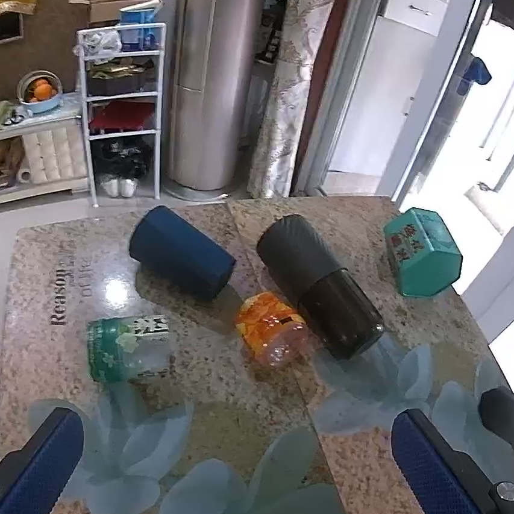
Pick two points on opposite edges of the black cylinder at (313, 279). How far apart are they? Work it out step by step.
True span ≈ 18.0 cm
Edge pixels: (271, 226), (367, 348)
Span in pixels = √((367 - 271)² + (348 - 226)²) = 155 px
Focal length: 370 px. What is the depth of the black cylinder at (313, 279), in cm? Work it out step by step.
Distance = focal length × true span / span in pixels = 370 × 18.0 / 155 = 43.0 cm
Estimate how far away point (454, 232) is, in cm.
200.2
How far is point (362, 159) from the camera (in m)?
1.786
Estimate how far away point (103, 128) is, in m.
1.372
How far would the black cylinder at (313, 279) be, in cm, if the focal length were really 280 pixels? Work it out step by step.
Distance = focal length × true span / span in pixels = 280 × 18.0 / 155 = 32.5 cm
